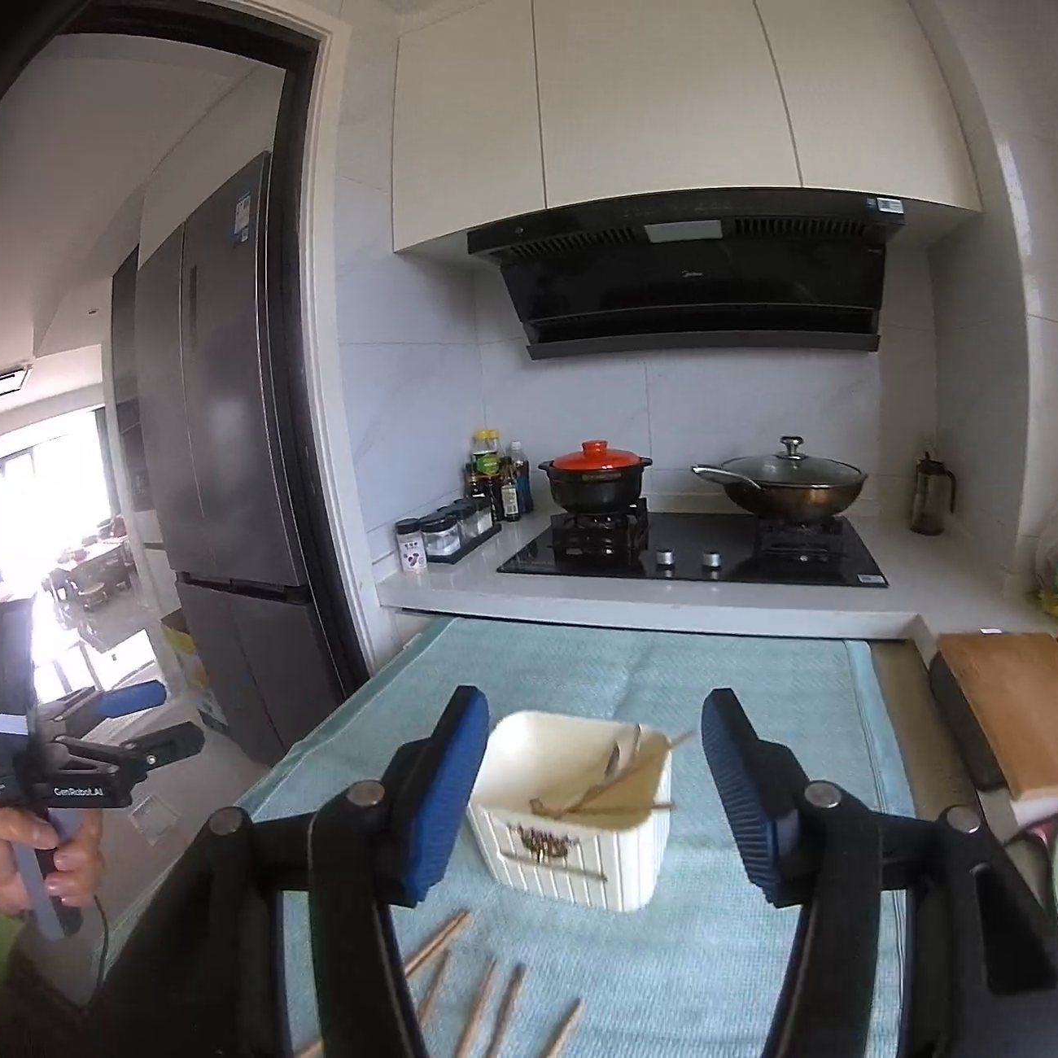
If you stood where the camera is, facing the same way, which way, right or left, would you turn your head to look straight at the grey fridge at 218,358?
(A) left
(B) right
(A)
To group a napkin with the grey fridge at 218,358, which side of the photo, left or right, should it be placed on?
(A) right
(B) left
(B)
